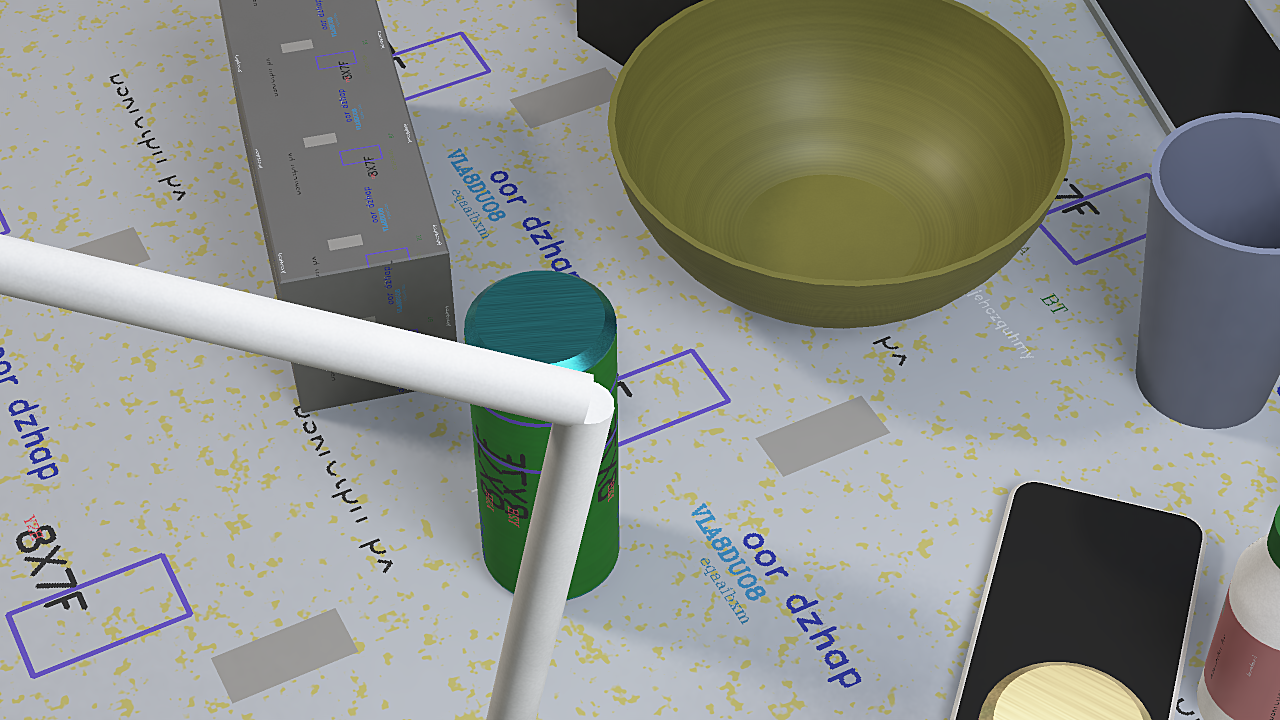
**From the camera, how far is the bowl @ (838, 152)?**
Approximately 103.7 cm.

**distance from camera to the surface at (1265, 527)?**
Approximately 90.1 cm.

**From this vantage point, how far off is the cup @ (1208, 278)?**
Approximately 86.4 cm.

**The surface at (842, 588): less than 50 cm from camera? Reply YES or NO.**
NO.

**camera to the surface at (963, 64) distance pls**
Approximately 101.4 cm.

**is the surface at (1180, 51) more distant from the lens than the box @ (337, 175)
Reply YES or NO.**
YES.

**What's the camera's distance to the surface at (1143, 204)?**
Approximately 102.4 cm.

